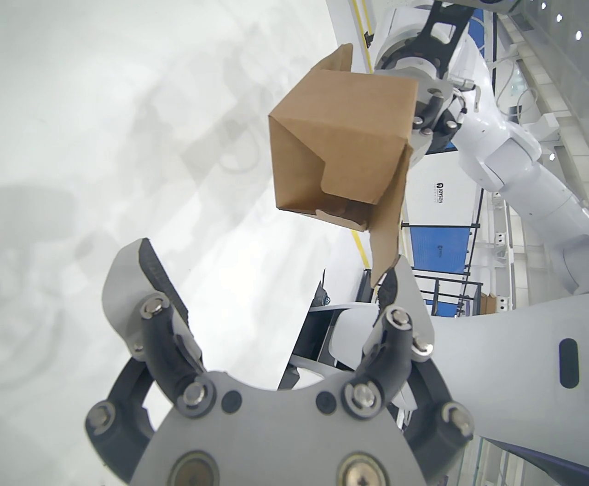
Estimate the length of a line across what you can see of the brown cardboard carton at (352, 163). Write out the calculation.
Physical size ≈ 8.3 cm
Endpoints: (271, 153), (407, 171)
Size in pixels = sqrt((407 - 271)^2 + (171 - 153)^2) = 137 px
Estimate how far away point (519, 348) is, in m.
0.319
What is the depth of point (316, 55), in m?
0.414
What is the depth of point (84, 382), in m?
0.162
